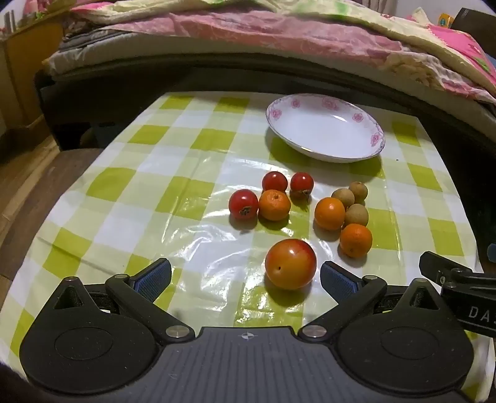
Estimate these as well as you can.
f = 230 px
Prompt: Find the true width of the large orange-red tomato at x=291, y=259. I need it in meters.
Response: 0.042 meters

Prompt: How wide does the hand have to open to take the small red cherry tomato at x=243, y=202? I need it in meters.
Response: 0.029 meters

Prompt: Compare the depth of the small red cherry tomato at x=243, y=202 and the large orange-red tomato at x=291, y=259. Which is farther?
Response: The small red cherry tomato

